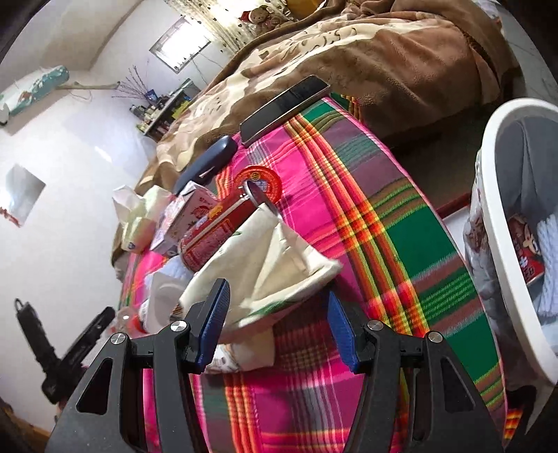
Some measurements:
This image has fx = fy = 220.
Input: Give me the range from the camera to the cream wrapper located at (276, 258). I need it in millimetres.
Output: About 122 millimetres
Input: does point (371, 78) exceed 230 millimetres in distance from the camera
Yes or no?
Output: Yes
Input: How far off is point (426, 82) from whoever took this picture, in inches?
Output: About 11.9 inches
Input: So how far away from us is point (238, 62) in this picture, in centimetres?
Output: About 105.3 centimetres
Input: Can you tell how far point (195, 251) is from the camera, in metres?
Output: About 0.169 metres
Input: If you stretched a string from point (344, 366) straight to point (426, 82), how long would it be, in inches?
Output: About 22.1 inches
